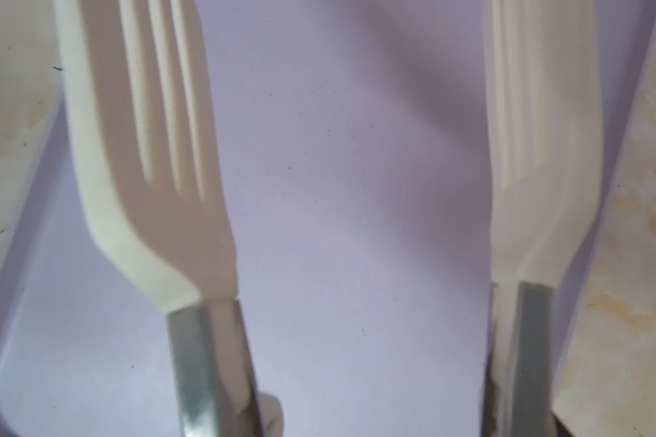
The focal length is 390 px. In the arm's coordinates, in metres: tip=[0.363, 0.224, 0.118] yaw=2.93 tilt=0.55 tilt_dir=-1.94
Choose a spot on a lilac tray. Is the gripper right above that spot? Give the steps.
Lilac tray: at (340, 14)
Spot straight below the gripper: (349, 307)
Offset right in the image ≈ -0.005 m
Offset up in the image ≈ 0.140 m
Image right, in the arm's axes = (cos(yaw), sin(yaw)) = (cos(2.93), sin(2.93)) = (-0.978, 0.210)
Image up, in the arm's axes = (-sin(yaw), cos(yaw)) = (-0.210, -0.978)
Move = offset right · image right + offset up · image up = -0.005 · (-0.978, 0.210) + 0.140 · (-0.210, -0.978) = (-0.025, -0.138) m
Goal = tip + move = (0.363, 0.224) + (-0.025, -0.138) = (0.338, 0.086) m
Length of the move = √((-0.025)² + (-0.138)²) = 0.140 m
Lined up (within 0.02 m)? 0.140 ≥ 0.02, so no
